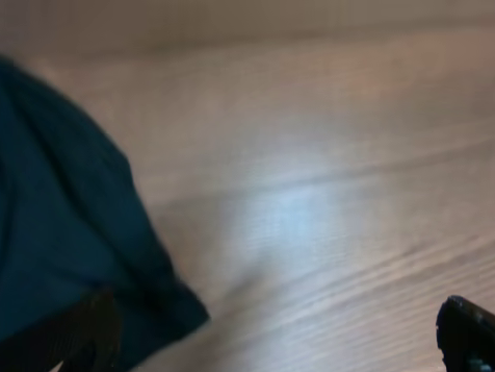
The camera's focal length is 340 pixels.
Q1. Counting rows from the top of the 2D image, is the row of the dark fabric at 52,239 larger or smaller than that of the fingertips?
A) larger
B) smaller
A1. B) smaller

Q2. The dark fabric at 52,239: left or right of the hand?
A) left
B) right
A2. A) left

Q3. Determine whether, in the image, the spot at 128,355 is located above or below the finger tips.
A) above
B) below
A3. B) below

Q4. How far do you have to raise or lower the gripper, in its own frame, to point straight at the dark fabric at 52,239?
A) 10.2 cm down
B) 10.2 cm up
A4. A) 10.2 cm down

